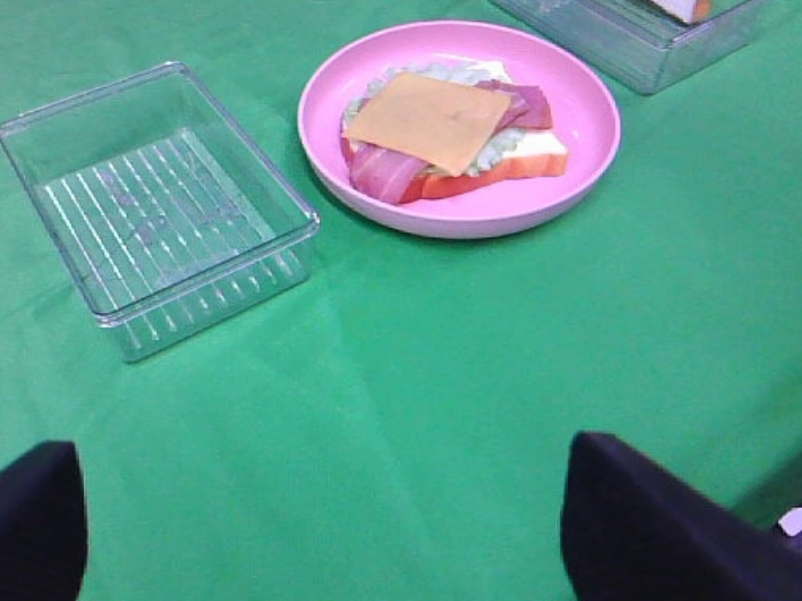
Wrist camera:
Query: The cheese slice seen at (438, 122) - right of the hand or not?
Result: yep
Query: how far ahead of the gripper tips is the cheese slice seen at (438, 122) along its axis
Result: 41.3 cm
